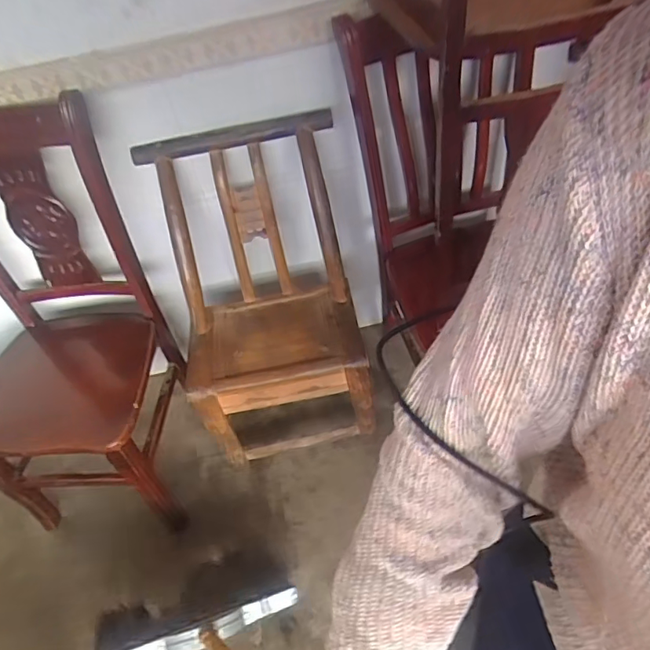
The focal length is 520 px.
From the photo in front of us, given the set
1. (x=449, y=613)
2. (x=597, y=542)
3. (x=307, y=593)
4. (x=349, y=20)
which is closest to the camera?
(x=597, y=542)

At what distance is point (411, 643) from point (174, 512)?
1.105 metres

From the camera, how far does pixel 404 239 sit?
4.468 feet

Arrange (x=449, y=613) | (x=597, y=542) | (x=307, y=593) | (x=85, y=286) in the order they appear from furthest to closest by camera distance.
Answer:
(x=85, y=286), (x=307, y=593), (x=449, y=613), (x=597, y=542)

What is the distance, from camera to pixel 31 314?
135.8 cm

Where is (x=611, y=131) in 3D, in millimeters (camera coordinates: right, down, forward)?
(107, -72, 195)

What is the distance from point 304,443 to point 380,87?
89.6 centimetres

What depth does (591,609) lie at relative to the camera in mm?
323

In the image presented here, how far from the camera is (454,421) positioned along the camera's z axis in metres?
0.324

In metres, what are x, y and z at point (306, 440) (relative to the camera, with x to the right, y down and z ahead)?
(-0.049, 0.306, 1.393)

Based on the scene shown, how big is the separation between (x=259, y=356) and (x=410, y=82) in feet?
2.304

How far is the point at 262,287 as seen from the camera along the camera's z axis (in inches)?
59.90

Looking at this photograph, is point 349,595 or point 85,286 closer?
point 349,595

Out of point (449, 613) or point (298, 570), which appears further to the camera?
point (298, 570)

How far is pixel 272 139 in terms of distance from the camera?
121.1 centimetres

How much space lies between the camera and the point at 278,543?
1295mm

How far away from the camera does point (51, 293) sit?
1320 millimetres

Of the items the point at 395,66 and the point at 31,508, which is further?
the point at 31,508

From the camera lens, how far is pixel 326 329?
1.268 meters

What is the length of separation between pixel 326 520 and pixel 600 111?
125.0 centimetres

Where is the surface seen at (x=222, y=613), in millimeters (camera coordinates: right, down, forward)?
(-193, 543, 987)

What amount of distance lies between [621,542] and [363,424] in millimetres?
1115

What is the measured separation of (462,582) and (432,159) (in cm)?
108.0
